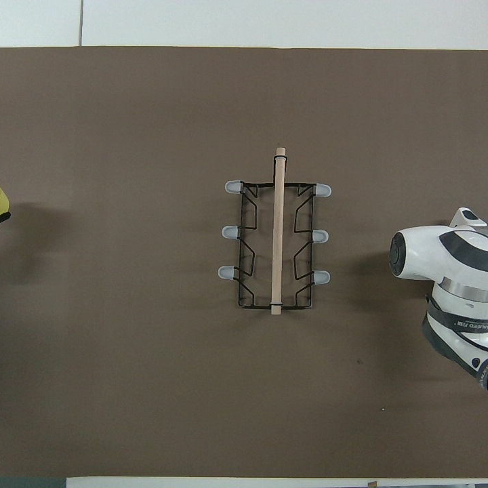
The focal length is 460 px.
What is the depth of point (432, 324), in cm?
68.9
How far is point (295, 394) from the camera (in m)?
0.825
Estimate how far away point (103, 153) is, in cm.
87.7
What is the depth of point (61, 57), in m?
0.893
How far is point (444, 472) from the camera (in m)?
0.811
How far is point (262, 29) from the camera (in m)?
0.911
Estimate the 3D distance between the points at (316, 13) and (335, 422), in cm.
77.5
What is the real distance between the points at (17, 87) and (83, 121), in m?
0.145
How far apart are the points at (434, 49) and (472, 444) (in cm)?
73.3
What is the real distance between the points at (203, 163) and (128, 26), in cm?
31.3
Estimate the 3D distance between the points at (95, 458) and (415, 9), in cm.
103.3
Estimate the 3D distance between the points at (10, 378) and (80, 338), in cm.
13.7
